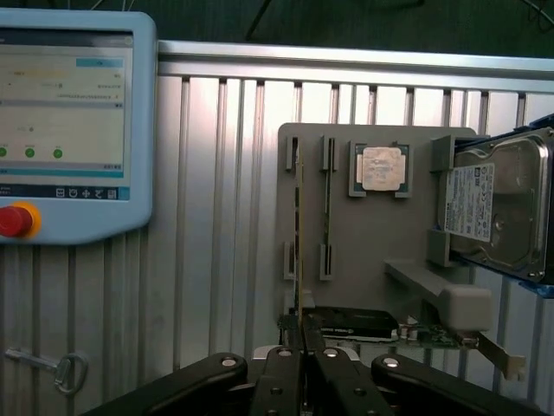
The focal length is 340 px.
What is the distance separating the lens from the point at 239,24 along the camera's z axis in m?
1.140

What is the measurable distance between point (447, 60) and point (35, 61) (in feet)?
1.373

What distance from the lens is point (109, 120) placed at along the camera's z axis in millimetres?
331

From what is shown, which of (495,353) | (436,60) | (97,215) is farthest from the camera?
(436,60)

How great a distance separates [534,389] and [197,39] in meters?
1.226

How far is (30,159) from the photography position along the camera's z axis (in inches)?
13.12

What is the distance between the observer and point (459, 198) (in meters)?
0.311

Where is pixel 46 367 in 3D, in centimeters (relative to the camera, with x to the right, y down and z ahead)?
(-25.3, 17.1, 37.1)

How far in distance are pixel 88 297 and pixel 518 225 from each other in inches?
16.03

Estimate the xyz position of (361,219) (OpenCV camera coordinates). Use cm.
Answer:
(9.0, 0.8, 35.9)

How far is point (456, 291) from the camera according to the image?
227 millimetres

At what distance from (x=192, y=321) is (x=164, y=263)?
0.071 meters

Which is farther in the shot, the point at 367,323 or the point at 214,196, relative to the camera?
the point at 214,196

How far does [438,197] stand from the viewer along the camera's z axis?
1.167 feet

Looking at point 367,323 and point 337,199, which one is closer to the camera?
point 367,323

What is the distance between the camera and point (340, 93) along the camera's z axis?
14.22 inches

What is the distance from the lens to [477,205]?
281 millimetres

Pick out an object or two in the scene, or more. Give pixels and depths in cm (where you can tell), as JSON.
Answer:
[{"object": "ram", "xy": [297, 251]}, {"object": "holder plate", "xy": [363, 243], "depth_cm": 36.0}, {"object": "key", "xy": [65, 368], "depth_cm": 37.2}, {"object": "hard drive", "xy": [493, 208], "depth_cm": 26.0}, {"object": "teach pendant", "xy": [69, 120], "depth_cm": 33.2}]
